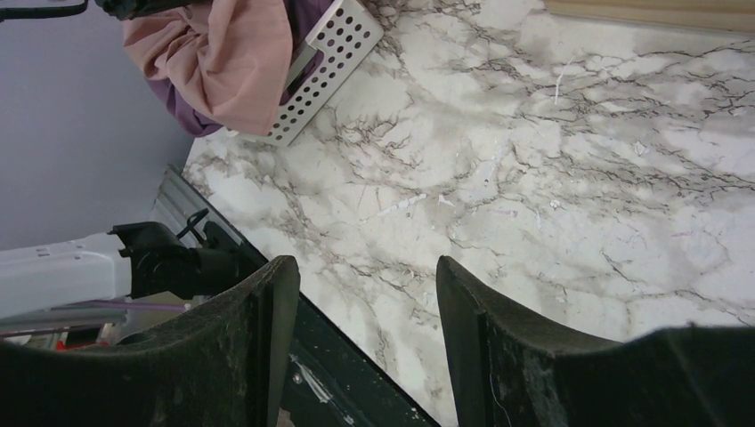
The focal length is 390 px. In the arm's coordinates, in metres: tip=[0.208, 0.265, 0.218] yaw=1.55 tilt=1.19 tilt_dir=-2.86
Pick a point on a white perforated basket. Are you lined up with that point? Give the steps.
White perforated basket: at (329, 71)
Going straight down, the gripper lands at: (524, 282)
Gap right in the image: about -0.182 m
Gap up in the image: about 0.238 m
Image right, in the arm's axes = (cos(yaw), sin(yaw)) = (cos(1.55), sin(1.55)) = (0.021, 1.000)
Image up, in the arm's axes = (-sin(yaw), cos(yaw)) = (-1.000, 0.021)
Move = gap right * image right + gap up * image up = -0.182 * (0.021, 1.000) + 0.238 * (-1.000, 0.021) = (-0.242, -0.177) m
New position = tip + move = (0.208, 0.265) + (-0.242, -0.177) = (-0.034, 0.088) m
Distance to move = sqrt((-0.242)^2 + (-0.177)^2) = 0.300 m
Lined up (within 0.02 m)? 0.300 >= 0.02, so no
